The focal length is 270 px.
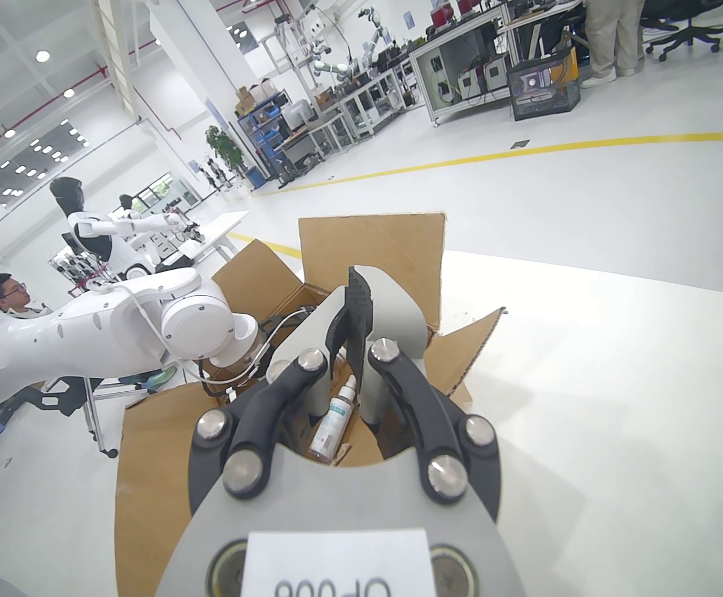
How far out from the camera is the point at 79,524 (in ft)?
4.580

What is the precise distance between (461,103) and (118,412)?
4527 mm

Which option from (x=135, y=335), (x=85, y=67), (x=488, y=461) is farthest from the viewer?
(x=85, y=67)

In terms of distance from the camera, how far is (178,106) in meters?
5.959

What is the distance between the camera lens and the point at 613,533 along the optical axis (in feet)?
0.699

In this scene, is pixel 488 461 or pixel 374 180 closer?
pixel 488 461

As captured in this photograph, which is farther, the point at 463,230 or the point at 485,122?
the point at 485,122

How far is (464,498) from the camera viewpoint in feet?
0.174

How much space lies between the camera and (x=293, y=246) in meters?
2.901

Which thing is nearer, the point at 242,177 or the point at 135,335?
the point at 135,335

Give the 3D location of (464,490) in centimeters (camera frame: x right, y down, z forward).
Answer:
(2.3, 4.1, 5.2)

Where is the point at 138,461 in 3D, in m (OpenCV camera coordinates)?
(-0.244, 0.199, 0.294)

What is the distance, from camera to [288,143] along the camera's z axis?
5.173 metres

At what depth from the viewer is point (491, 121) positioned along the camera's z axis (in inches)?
105.31

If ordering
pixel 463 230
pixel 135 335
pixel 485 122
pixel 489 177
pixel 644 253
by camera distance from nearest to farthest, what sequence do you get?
pixel 135 335 < pixel 644 253 < pixel 463 230 < pixel 489 177 < pixel 485 122

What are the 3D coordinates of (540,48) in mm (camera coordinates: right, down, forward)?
(1682, -2124, 2189)

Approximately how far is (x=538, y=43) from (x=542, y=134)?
3.229ft

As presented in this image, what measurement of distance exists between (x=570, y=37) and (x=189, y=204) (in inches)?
288.49

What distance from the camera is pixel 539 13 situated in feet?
6.203

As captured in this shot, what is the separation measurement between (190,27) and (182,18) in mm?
183

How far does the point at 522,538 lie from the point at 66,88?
30.291ft

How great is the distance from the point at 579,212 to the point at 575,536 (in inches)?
60.44

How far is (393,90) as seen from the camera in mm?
4798
